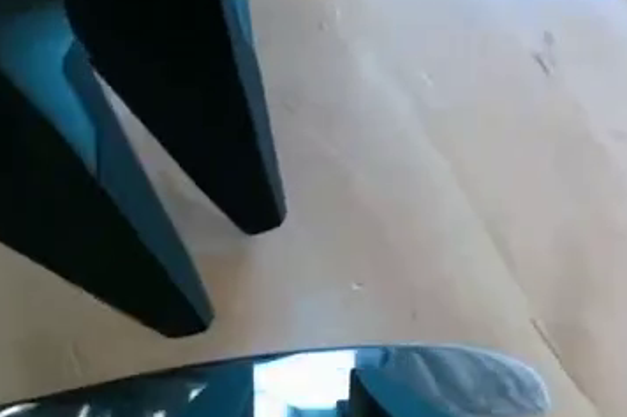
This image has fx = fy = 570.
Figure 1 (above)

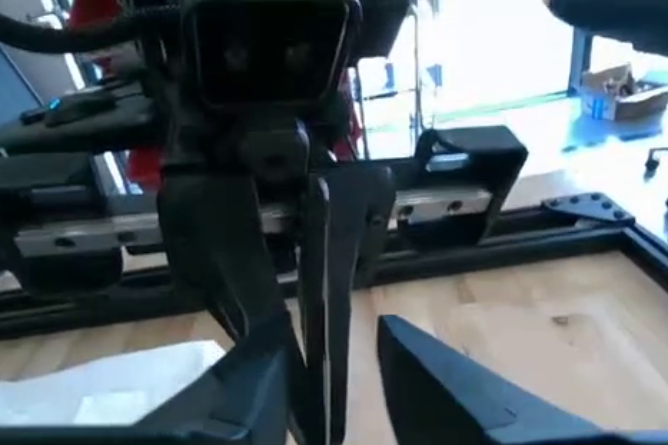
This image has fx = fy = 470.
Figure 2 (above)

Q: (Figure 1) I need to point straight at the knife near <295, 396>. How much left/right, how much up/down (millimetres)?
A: 2 mm to the left / 6 mm down
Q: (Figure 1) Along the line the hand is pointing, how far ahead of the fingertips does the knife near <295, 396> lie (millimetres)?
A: 8 mm
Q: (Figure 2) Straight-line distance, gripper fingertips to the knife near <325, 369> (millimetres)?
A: 15 mm
